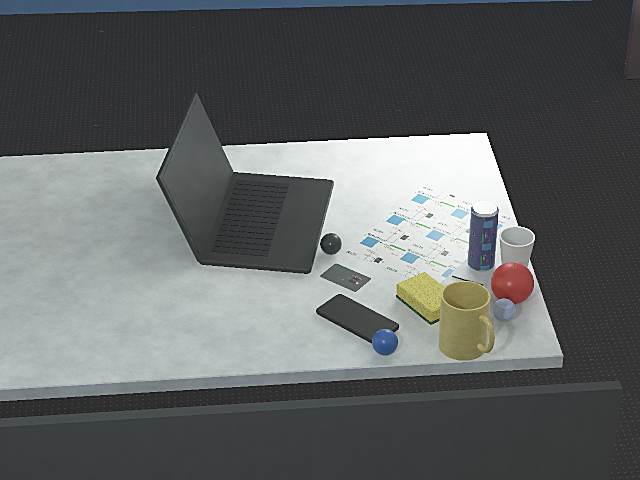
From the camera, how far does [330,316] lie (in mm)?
2835

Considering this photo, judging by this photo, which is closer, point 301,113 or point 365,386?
point 365,386

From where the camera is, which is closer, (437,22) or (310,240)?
(310,240)

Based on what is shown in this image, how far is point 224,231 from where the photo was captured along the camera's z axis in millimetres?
3055

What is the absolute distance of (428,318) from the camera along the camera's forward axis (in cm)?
282.2

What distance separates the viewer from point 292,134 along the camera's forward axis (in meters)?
4.816

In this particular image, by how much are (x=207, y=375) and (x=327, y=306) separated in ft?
0.937

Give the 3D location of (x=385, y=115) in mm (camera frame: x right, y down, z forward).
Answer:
(211, -400, 4912)

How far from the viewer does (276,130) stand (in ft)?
15.869

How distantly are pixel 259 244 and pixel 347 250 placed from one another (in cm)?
17.4

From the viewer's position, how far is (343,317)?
283.2 cm

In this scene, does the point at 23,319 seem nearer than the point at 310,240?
Yes

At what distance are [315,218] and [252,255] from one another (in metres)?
0.178

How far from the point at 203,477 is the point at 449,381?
1493 millimetres

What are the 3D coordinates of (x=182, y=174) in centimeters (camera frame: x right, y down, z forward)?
(-26.8, -12.8, 298.2)

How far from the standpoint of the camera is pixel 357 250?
3022 mm

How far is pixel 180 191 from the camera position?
2.955 metres

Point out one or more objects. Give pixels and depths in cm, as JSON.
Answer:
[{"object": "cup", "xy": [516, 245], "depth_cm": 296.4}]
